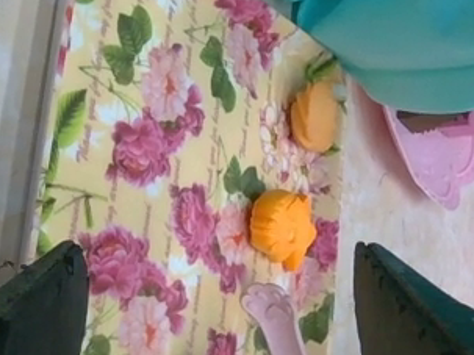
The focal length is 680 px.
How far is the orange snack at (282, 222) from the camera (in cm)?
35.0
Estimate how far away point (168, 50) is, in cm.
30.0
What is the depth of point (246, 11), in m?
0.338
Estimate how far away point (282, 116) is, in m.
0.372
